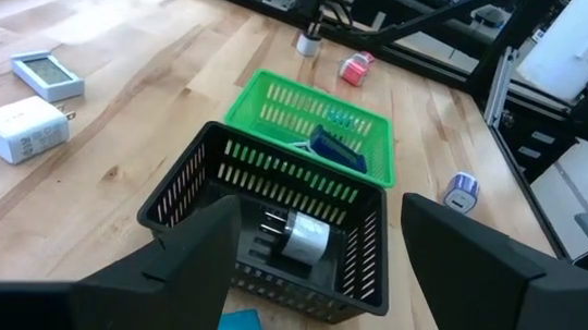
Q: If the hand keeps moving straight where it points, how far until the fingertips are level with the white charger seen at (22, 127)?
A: 14.3 centimeters
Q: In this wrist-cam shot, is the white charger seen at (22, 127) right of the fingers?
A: No
